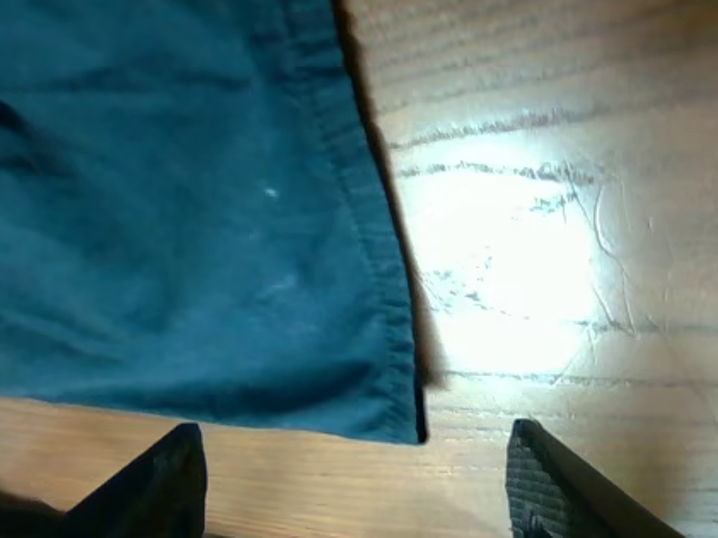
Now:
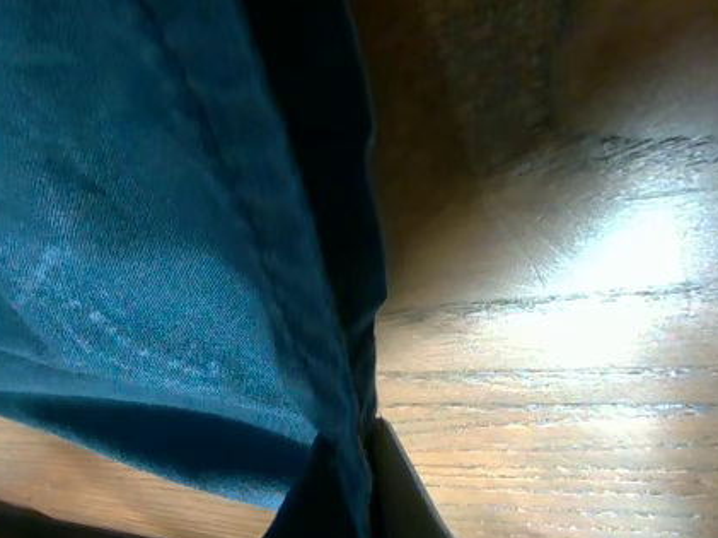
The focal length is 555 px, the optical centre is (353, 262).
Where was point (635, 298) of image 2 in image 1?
[512, 378]
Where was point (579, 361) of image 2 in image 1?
[486, 405]
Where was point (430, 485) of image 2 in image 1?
[396, 478]
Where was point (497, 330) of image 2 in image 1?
[449, 386]
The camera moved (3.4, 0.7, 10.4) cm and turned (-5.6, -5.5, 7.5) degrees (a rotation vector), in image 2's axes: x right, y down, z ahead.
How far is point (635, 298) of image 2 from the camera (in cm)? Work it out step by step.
Match in image 1: (512, 378)
Lens distortion: small
Corrected for the turn = (512, 378) rotated by (5.6, 5.5, -7.5) degrees = (579, 300)
Shift in x = 579 - 635 = -56 px
Pixels from centre = 579 - 353 = 226 px
Depth = (focal length × move right - pixels from centre × move ahead) / shift = (555 × 3.4 - 226 × 10.4) / (-56) = (1887 - 2350.4) / (-56) = -463.4 / (-56) = 8.3 cm
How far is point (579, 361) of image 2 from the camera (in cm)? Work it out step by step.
Match in image 1: (486, 405)
Lens distortion: small
Corrected for the turn = (486, 405) rotated by (5.6, 5.5, -7.5) degrees = (555, 330)
Shift in y = 330 - 361 = -31 px
Pixels from centre = 330 - 262 = 68 px
Depth = (focal length × move down - pixels from centre × move ahead) / shift = (555 × 0.7 - 68 × 10.4) / (-31) = (388.5 - 707.2) / (-31) = -318.7 / (-31) = 10.3 cm
